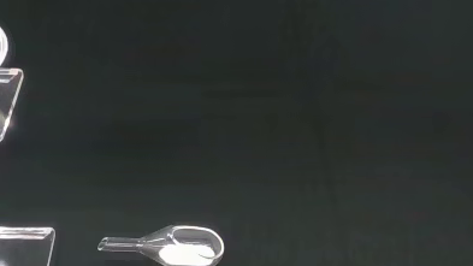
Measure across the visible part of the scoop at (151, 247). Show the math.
True size ≈ 10.8 cm
Opposite edges: (98, 247), (223, 247)
Size in pixels = 223 - 98 = 125 px
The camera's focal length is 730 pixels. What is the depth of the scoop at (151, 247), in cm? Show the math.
Depth = focal length · true size / size in pixels = 730 · 10.8 / 125 = 63.1 cm
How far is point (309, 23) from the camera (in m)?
0.91
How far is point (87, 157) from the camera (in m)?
0.72
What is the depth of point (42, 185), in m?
0.69
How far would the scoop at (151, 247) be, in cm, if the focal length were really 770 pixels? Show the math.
Depth = focal length · true size / size in pixels = 770 · 10.8 / 125 = 66.5 cm
